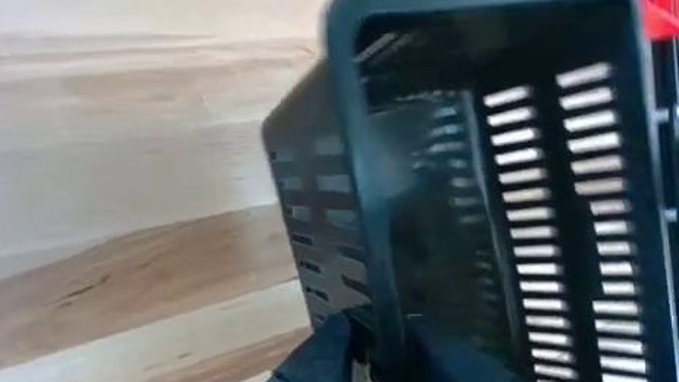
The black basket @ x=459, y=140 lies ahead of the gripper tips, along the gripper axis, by 3.6 inches.
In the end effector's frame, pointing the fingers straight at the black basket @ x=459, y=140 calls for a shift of 1.3 inches right and 1.4 inches up.
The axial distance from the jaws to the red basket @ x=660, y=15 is 13.7 inches.
